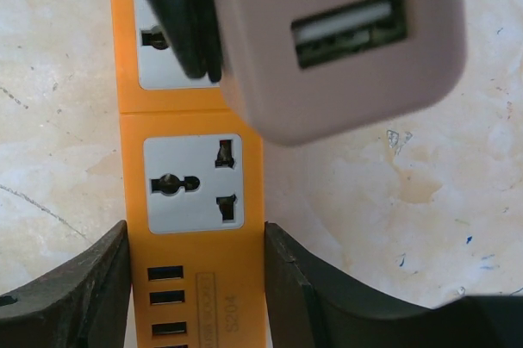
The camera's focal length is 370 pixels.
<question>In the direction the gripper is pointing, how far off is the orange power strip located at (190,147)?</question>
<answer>0.8 cm.</answer>
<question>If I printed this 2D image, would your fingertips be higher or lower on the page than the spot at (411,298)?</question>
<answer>Higher.</answer>
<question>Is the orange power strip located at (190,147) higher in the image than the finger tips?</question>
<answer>Yes.</answer>
